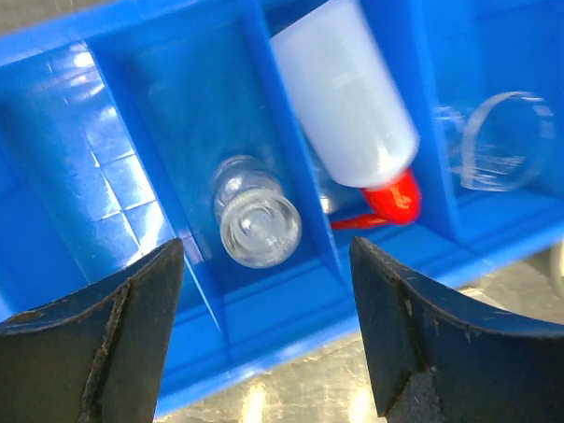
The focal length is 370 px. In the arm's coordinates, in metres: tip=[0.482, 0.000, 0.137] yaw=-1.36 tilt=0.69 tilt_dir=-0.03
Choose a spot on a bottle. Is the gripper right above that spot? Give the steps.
Bottle: at (345, 98)
Spot straight below the gripper: (254, 225)
Gap right in the picture ≈ 0.057 m
Gap up in the picture ≈ 0.062 m
Picture right, in the arm's axes = (cos(yaw), sin(yaw)) = (cos(-1.36), sin(-1.36)) = (0.209, -0.978)
Picture up, in the arm's axes = (-sin(yaw), cos(yaw)) = (0.978, 0.209)
Move = gap right * picture right + gap up * picture up = 0.057 * (0.209, -0.978) + 0.062 * (0.978, 0.209) = (0.073, -0.043) m
New position = tip + move = (0.482, 0.000) + (0.073, -0.043) = (0.555, -0.043) m
Distance to move = sqrt(0.073^2 + (-0.043)^2) = 0.085 m
Lined up (within 0.02 m)? 0.085 >= 0.02, so no
